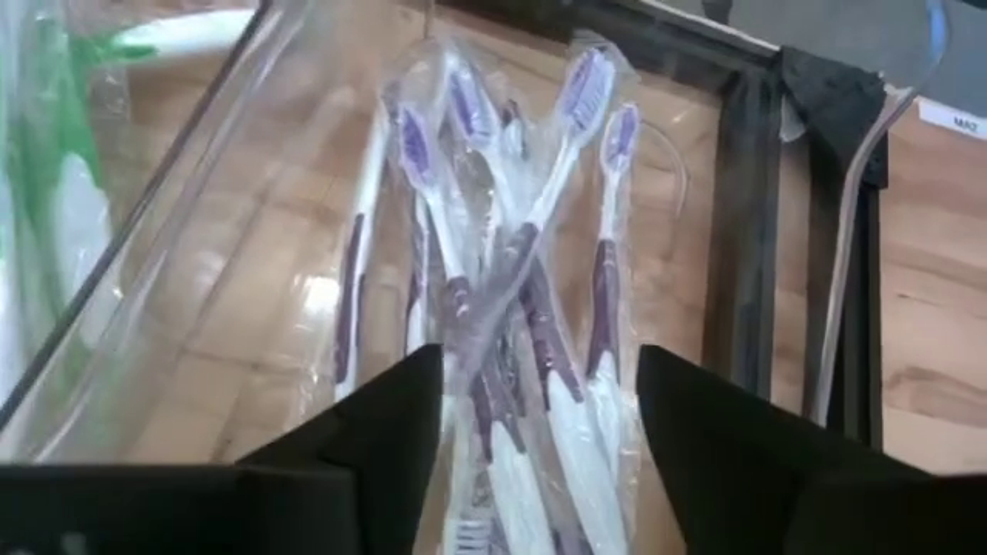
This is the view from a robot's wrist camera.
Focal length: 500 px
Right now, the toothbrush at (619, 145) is 5.6 in from the gripper tips.
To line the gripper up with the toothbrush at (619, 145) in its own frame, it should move 1.7 in to the right and 1.3 in up.
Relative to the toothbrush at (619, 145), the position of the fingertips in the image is lower.
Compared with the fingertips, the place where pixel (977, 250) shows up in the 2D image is higher.
